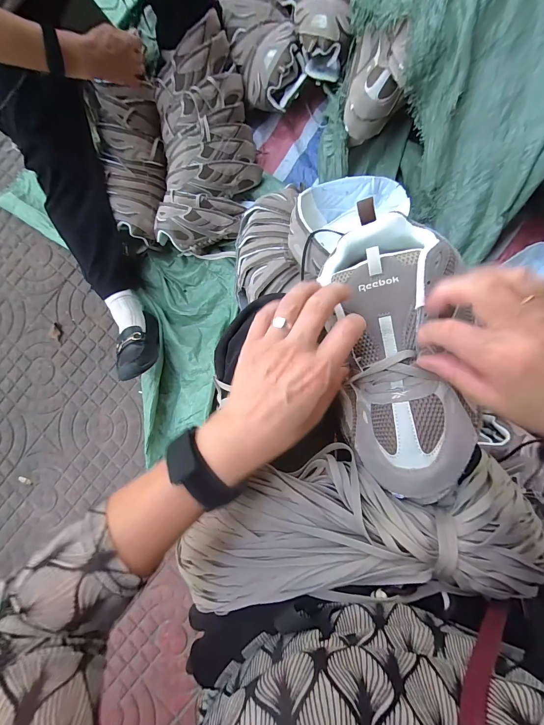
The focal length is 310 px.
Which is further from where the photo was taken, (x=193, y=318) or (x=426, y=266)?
(x=193, y=318)

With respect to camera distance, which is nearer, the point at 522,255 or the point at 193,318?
the point at 522,255

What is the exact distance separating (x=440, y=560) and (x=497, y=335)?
7.24 inches

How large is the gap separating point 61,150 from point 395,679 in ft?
3.124

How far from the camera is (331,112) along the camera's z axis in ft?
2.427

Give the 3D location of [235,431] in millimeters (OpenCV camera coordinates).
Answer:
(-27, 51, 226)

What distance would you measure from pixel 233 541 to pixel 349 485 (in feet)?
0.397

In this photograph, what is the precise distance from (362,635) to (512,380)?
199 mm

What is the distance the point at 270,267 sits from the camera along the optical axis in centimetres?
62.8

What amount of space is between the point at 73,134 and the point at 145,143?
0.152 m

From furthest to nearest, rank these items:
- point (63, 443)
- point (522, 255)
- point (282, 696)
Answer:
point (63, 443) > point (522, 255) > point (282, 696)

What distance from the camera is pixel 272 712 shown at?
0.148 metres

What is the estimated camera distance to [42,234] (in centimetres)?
90.2

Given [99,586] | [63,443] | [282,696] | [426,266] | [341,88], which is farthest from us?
[63,443]

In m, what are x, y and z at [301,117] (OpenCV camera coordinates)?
(0.083, -0.687, 0.859)

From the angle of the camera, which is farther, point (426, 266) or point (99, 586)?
point (426, 266)

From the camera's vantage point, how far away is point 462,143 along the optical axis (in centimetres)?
62.0

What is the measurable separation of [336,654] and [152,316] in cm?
78.0

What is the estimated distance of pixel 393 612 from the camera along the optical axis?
0.236 meters

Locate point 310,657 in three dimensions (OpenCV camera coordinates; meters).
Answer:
(0.022, 0.167, 0.173)

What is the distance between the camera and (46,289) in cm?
90.7

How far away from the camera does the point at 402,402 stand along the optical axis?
0.269 metres

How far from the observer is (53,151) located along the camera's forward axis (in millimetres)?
653
